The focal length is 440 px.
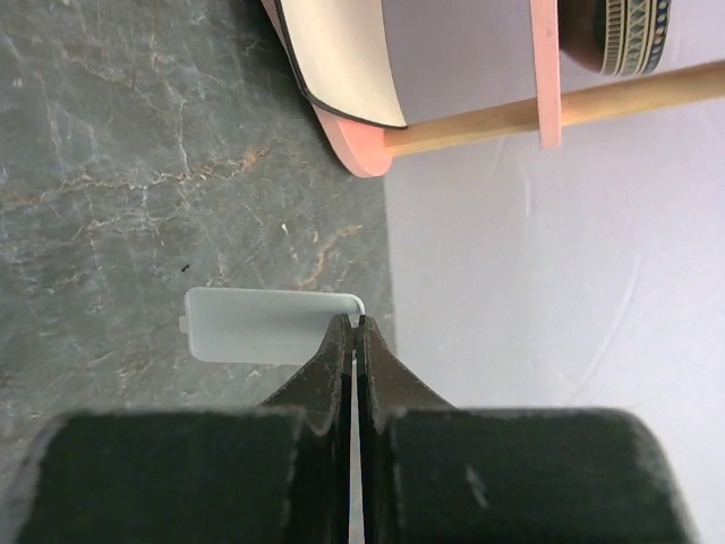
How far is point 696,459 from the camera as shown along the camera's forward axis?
1.540 ft

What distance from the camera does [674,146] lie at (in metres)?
0.46

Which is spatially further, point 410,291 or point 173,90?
point 410,291

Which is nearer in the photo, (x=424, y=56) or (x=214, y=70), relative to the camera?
(x=214, y=70)

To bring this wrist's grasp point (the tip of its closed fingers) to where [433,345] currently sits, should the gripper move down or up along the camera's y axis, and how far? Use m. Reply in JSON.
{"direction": "down", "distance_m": 0.073}

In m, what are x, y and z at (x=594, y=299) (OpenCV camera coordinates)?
(0.262, 0.030, 0.493)

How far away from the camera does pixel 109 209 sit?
0.20 meters

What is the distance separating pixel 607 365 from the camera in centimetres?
49.3

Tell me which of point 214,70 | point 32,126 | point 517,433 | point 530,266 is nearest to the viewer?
point 517,433

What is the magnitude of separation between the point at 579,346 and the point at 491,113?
28.0cm

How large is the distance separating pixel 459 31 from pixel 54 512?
587mm

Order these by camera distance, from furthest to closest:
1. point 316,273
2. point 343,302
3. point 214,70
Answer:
point 316,273 → point 214,70 → point 343,302

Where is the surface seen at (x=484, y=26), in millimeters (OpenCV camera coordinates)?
(142, -283, 505)

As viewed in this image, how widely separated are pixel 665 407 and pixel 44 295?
1.852 ft

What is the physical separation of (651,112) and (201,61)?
449 millimetres

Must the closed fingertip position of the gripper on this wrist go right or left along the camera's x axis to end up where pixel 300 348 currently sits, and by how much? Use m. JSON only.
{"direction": "left", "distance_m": 0.018}

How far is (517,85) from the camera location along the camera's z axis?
1.650 feet

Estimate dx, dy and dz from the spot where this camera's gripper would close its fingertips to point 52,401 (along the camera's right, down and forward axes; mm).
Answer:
(-117, 32, 20)

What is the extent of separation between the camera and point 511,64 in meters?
0.50

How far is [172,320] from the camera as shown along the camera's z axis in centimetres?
22.6

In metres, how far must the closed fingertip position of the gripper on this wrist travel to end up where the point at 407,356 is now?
0.44

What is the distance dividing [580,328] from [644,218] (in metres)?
0.14

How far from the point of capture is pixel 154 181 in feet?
0.72

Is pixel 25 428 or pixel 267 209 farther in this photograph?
pixel 267 209

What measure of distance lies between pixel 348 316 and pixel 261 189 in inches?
7.37

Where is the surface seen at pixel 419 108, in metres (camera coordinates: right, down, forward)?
(0.073, -0.203, 0.545)

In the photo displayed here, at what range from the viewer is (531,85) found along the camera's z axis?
49.8cm
